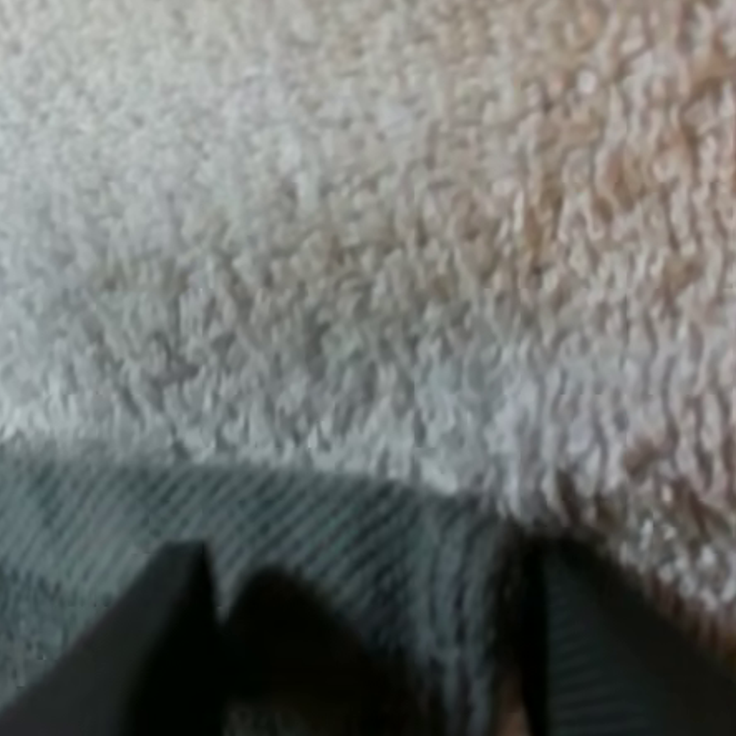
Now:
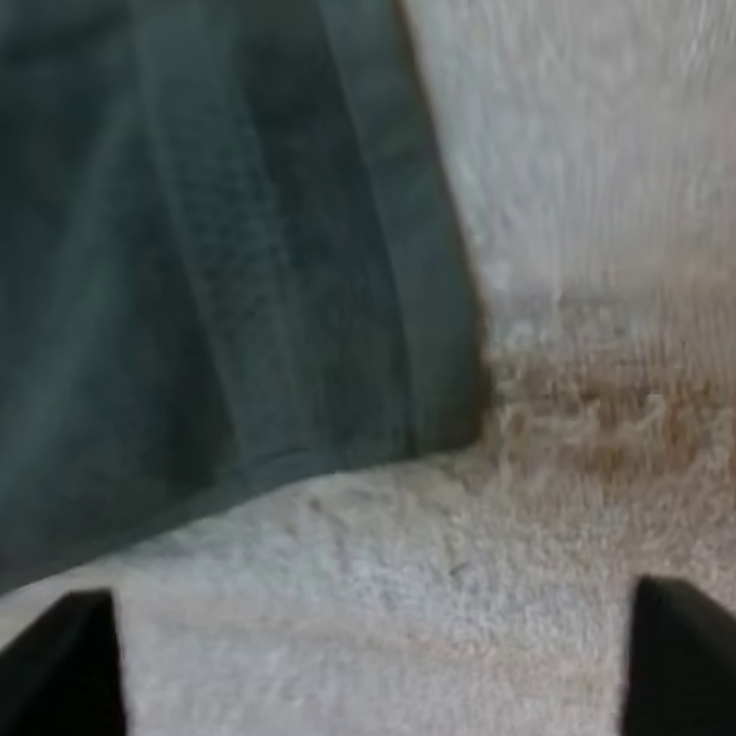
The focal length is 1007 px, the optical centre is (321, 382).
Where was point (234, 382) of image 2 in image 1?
out of view
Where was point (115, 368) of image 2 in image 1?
out of view
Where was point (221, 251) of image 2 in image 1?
out of view
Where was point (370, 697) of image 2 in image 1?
out of view
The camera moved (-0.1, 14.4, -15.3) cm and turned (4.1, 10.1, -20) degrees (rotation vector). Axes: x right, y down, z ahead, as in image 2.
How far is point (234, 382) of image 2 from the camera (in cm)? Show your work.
Same point in image 1: out of view, so can't triangulate
Estimated depth ~ 27.5 cm
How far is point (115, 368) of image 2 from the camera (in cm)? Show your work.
Same point in image 1: out of view, so can't triangulate
Estimated depth ~ 28.1 cm
